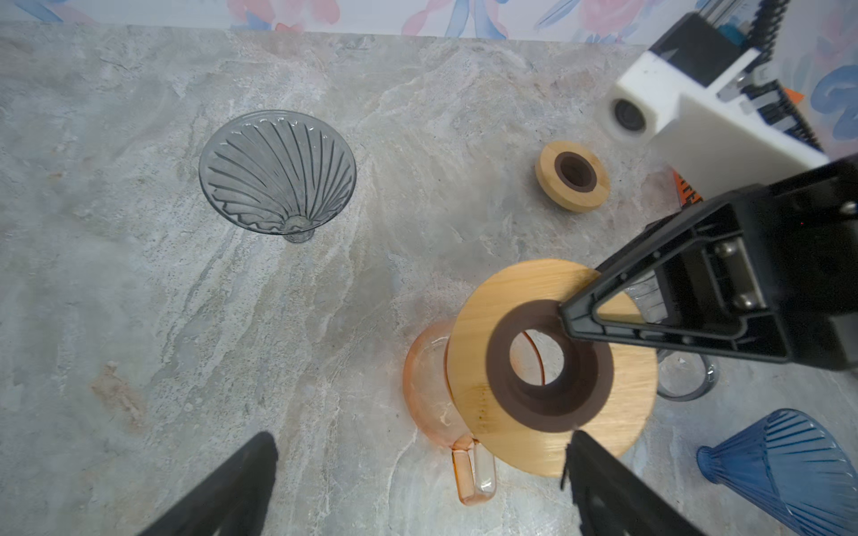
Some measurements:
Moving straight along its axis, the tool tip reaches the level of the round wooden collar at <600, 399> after forty-two millimetres.
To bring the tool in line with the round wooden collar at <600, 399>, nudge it right.
